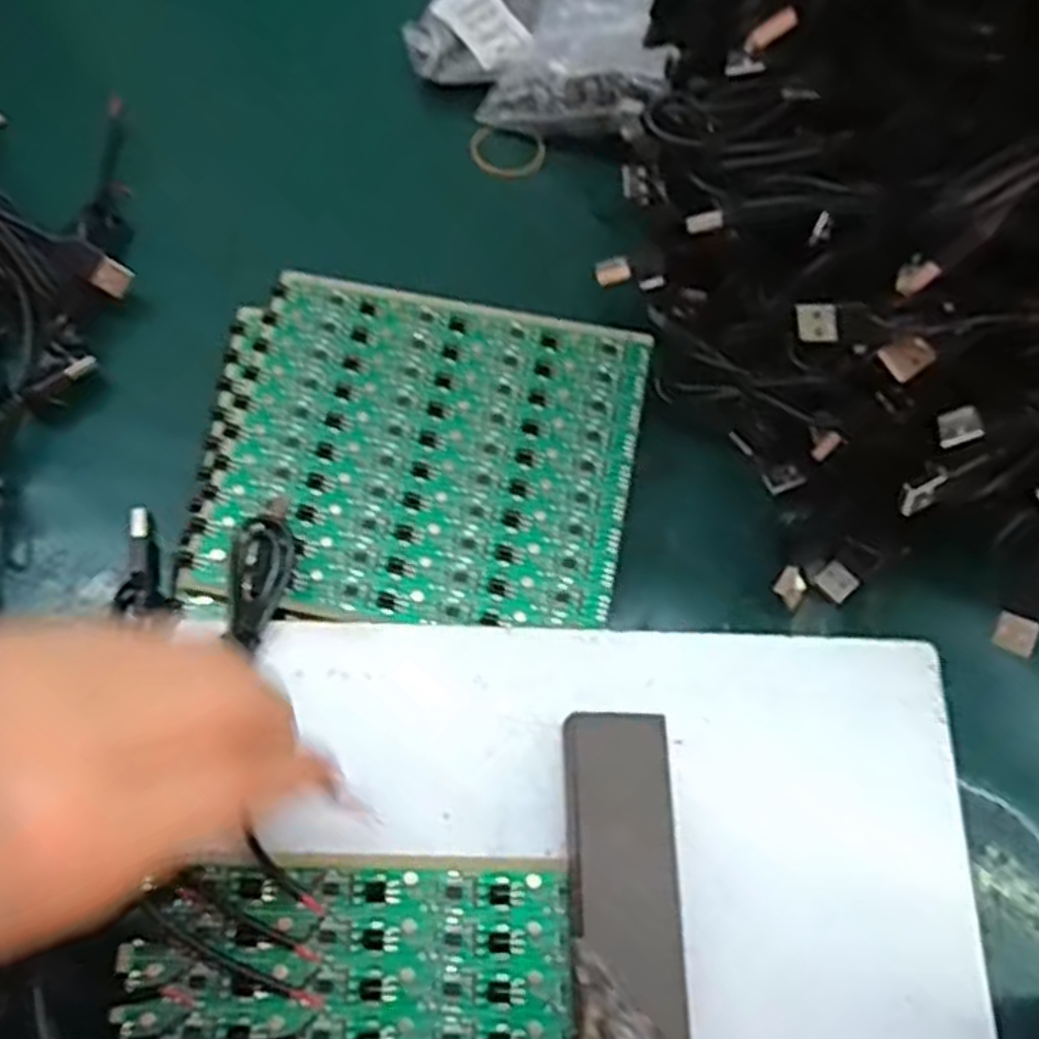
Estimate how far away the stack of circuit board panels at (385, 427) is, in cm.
37.1
